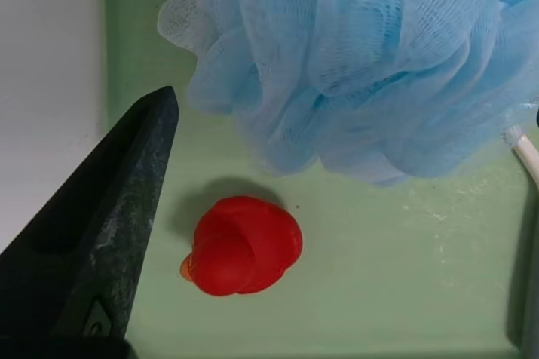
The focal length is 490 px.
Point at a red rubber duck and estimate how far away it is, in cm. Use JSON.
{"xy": [248, 239], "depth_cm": 21.4}
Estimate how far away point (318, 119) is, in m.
0.149
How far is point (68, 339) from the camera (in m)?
0.060
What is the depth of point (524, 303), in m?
0.255
